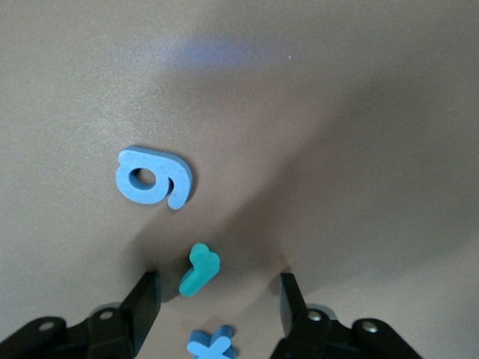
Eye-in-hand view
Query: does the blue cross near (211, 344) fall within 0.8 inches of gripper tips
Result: no
